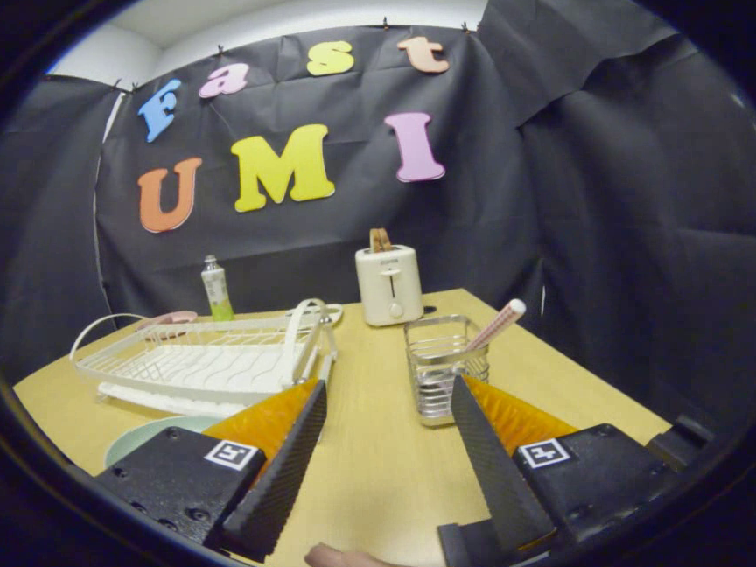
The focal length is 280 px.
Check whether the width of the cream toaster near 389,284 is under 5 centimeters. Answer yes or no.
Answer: No.
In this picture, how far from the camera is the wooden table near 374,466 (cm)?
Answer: Looks like 17.7 centimeters.
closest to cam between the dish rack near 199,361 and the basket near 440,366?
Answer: It looks like the basket is nearer.
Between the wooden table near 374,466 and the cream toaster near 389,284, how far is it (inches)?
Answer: About 15.6 inches apart.
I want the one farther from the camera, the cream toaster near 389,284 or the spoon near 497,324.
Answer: The cream toaster is the farther one.
